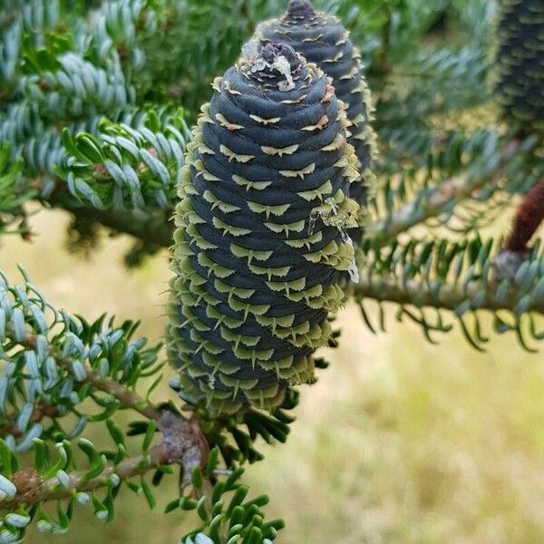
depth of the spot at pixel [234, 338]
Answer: roughly 0.191 m
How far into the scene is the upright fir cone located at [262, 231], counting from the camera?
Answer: roughly 0.177 m
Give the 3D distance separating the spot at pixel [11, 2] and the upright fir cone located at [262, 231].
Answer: roughly 0.109 m
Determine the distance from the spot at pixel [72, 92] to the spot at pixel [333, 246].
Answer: roughly 0.072 m
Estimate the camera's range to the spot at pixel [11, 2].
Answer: roughly 0.253 m
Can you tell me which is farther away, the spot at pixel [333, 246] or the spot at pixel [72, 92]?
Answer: the spot at pixel [72, 92]
